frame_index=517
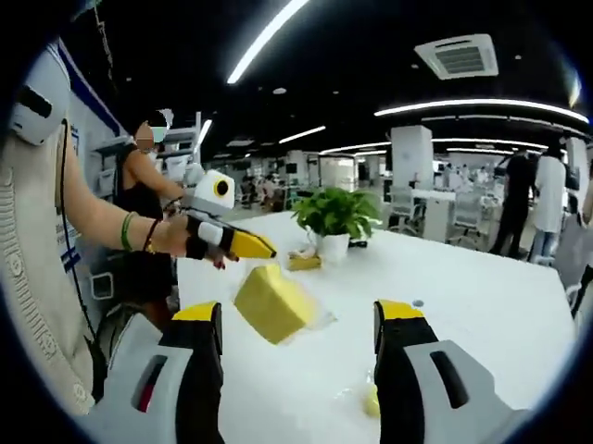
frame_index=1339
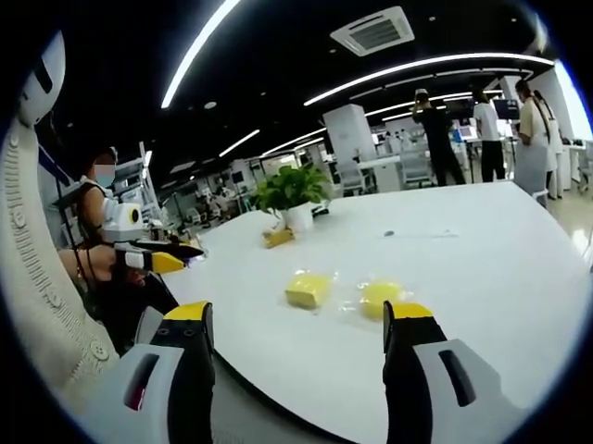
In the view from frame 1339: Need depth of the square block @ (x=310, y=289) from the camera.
~419 millimetres
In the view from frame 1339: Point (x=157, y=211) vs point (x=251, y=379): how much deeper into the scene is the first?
~1579 millimetres
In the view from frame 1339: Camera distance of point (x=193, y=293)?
~631 millimetres
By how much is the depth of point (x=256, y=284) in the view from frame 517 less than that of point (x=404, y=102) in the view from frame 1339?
4497 millimetres
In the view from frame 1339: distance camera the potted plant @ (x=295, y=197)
~891 millimetres
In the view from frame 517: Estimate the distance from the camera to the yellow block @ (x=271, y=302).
~192 millimetres
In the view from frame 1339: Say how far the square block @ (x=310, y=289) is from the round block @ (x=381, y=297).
~159 millimetres
